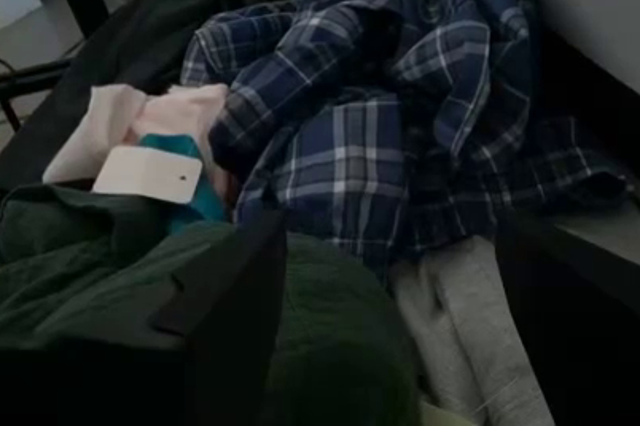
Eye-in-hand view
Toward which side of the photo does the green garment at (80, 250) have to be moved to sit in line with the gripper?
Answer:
right
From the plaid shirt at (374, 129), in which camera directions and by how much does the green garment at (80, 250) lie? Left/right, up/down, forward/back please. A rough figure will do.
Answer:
left: 129 millimeters, down: 53 millimeters and back: 49 millimeters
